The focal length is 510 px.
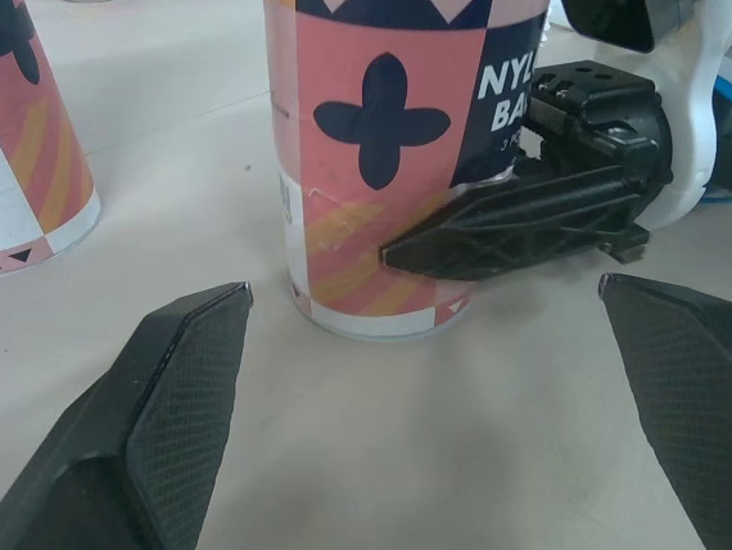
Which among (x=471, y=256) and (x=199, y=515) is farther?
(x=471, y=256)

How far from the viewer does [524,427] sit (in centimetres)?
14.7

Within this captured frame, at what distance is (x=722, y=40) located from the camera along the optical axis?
0.462 ft

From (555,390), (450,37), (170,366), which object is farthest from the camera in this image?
(555,390)

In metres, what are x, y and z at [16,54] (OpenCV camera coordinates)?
(-0.110, -0.069, 0.162)

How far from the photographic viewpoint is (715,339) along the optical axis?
6.7 centimetres

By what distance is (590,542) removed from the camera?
0.399 feet

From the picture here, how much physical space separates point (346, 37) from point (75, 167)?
0.142 metres

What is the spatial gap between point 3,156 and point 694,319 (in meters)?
0.195

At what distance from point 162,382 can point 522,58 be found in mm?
102

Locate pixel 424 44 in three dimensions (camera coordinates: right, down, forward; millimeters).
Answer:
(12, -47, 103)

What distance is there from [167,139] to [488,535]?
0.775 feet

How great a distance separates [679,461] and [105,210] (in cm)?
22.5

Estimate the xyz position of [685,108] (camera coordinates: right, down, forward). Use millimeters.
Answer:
(98, -51, 150)

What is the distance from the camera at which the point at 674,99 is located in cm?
15.2

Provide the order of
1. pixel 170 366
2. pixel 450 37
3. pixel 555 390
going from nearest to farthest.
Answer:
pixel 170 366, pixel 450 37, pixel 555 390

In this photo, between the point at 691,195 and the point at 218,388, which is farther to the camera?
the point at 691,195

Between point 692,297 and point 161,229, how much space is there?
195 mm

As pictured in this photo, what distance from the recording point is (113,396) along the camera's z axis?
6.2 cm

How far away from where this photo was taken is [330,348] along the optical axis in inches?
6.62

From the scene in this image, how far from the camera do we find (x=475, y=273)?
0.140m

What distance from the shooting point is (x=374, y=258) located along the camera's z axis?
0.459 feet

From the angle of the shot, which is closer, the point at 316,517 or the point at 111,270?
the point at 316,517
